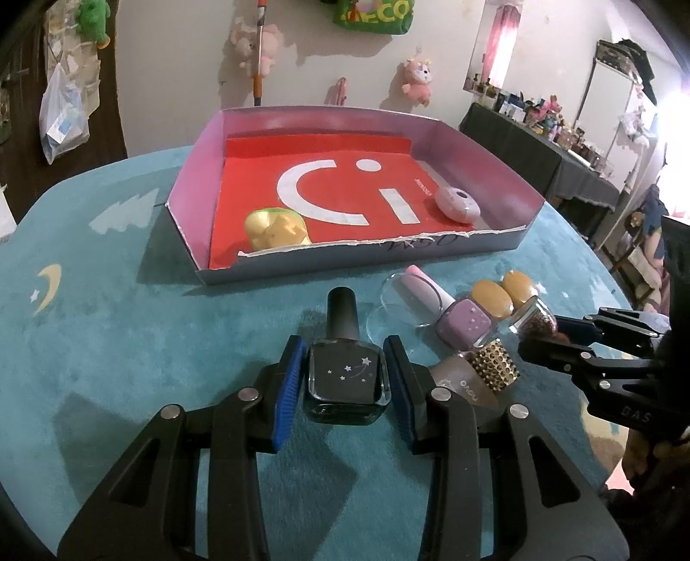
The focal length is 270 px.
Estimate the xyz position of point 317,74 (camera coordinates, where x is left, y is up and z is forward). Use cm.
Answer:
(11.1, 89.5, 94.0)

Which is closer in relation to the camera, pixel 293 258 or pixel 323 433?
pixel 323 433

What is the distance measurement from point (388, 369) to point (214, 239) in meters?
0.166

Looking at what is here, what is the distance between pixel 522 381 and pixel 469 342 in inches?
2.42

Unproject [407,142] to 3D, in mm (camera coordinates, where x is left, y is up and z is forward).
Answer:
(-94, 192, 343)

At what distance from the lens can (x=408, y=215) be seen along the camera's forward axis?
0.255 m

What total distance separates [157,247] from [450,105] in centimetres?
155.0

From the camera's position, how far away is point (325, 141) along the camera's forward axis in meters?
0.314

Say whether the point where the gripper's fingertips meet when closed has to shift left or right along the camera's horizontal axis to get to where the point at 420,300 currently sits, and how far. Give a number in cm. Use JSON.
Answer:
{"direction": "right", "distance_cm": 5.4}

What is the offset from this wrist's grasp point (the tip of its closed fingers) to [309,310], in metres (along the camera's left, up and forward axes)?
(0.021, 0.012, 0.039)

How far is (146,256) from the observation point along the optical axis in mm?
178

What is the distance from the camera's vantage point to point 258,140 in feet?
0.940

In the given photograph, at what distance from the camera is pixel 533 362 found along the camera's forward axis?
133mm

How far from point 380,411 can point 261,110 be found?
0.330 m

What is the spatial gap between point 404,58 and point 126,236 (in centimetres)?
134.7

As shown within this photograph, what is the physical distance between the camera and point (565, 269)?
0.246 m

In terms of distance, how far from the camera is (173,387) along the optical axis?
119 mm

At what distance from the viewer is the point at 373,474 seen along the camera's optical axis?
4.19 inches

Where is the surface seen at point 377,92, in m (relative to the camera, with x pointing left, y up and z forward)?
(-0.170, 0.887, 1.065)

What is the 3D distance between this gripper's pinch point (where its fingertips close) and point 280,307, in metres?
0.056

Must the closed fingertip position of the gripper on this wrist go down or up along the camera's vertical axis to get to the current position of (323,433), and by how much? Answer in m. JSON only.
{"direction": "down", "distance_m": 0.046}

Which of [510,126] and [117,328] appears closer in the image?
[117,328]

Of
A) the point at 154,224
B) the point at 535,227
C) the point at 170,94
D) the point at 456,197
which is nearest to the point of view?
the point at 154,224

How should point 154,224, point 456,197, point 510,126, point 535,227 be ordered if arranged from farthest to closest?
point 510,126, point 535,227, point 456,197, point 154,224

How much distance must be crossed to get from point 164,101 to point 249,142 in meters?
1.056

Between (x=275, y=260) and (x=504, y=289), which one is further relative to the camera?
(x=504, y=289)

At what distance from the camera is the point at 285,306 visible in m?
0.169
